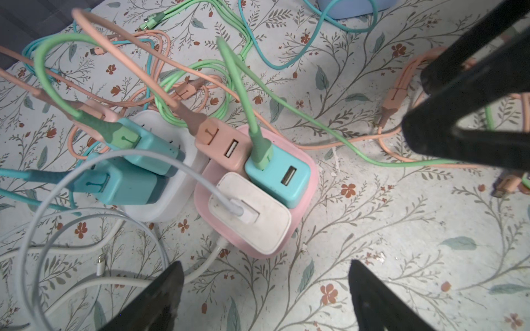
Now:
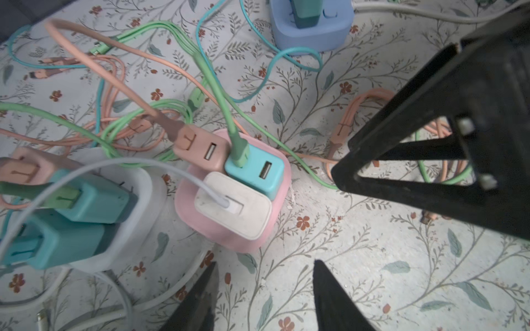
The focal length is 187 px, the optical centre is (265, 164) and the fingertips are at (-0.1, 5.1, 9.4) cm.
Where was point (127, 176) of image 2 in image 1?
[175, 135]
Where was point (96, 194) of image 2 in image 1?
[152, 140]
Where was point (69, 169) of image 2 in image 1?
[128, 119]
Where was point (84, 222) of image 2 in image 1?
[141, 168]
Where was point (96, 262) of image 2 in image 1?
[148, 211]
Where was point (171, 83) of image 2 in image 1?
[212, 53]
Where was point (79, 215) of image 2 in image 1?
[137, 159]
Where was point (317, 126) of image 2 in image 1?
[364, 91]
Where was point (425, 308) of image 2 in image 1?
[496, 291]
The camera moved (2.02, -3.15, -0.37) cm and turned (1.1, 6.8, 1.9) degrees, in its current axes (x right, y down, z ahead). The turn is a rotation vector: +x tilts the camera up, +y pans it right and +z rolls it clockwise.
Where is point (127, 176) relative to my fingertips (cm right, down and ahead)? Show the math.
Match in image 1: (175, 135)
Lens distortion: small, but non-square pixels can throw off triangulation
Estimated depth ≈ 18.4 cm
Right of the camera ≈ -13.6 cm
Down from the camera ≈ 1.0 cm
From the fingertips = (right, down, depth) − fingertips = (-13.6, 1.0, 18.4) − (-0.1, 5.1, 9.4) = (-13.5, -4.1, 9.0) cm
Between the fingers? no
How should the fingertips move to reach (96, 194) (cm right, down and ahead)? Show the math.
Match in image 1: (152, 140)
Lens distortion: small, but non-square pixels can throw off triangulation
Estimated depth ≈ 13.5 cm
Right of the camera ≈ -12.3 cm
Down from the camera ≈ 2.0 cm
From the fingertips = (right, down, depth) − fingertips = (-12.3, 2.0, 13.5) − (-0.1, 5.1, 9.4) = (-12.2, -3.1, 4.1) cm
Between the fingers? no
